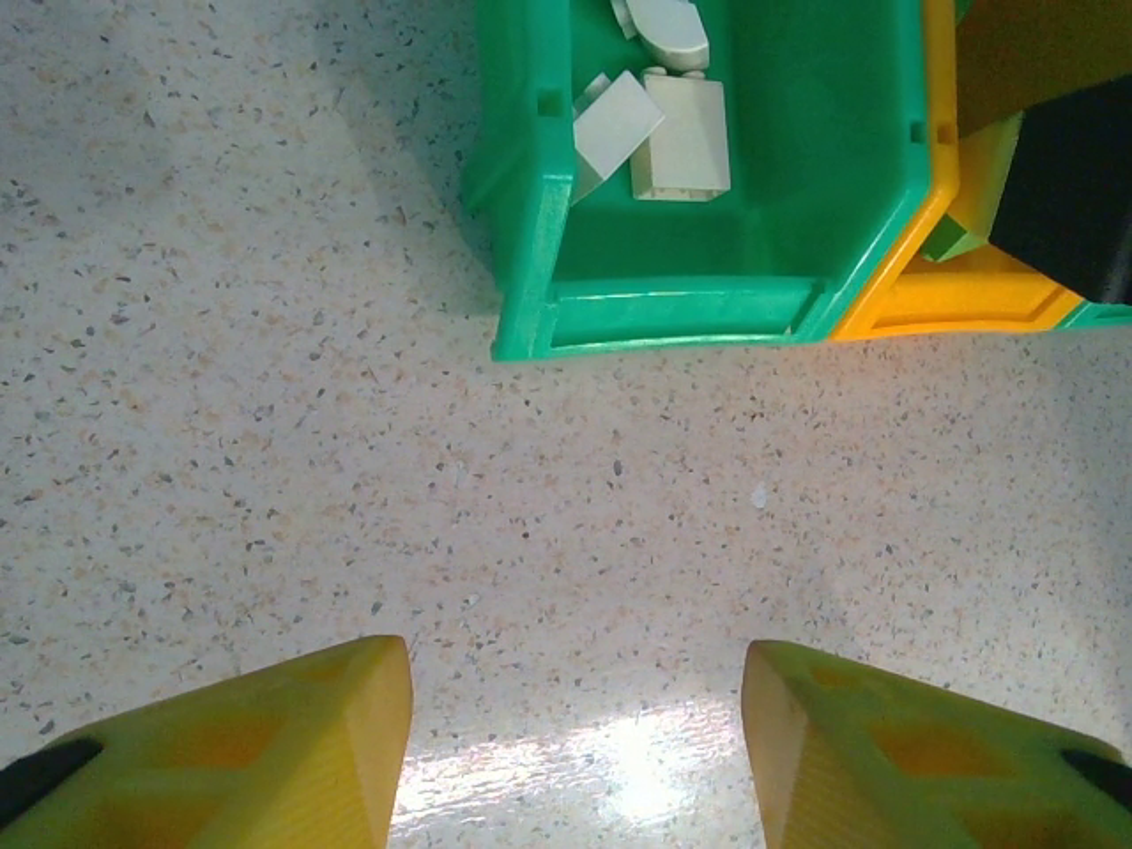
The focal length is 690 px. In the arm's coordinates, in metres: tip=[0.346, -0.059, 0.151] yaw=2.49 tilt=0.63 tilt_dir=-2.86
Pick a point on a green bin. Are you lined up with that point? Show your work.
Green bin: at (761, 264)
Going straight down, the gripper lands at: (407, 536)
Error right in the picture ≈ 0.127 m
Error up in the picture ≈ 0.096 m
Picture right, in the arm's axes = (cos(yaw), sin(yaw)) = (cos(2.49), sin(2.49)) = (-0.795, 0.606)
Picture up, in the arm's axes = (-sin(yaw), cos(yaw)) = (-0.606, -0.795)
Move = error right × picture right + error up × picture up = 0.127 × (-0.795, 0.606) + 0.096 × (-0.606, -0.795) = (-0.159, 0.001) m
Goal = tip + move = (0.346, -0.059) + (-0.159, 0.001) = (0.187, -0.058) m
Length of the move = √((-0.159)² + 0.001²) = 0.159 m
Lined up (within 0.02 m)? 0.159 ≥ 0.02, so no
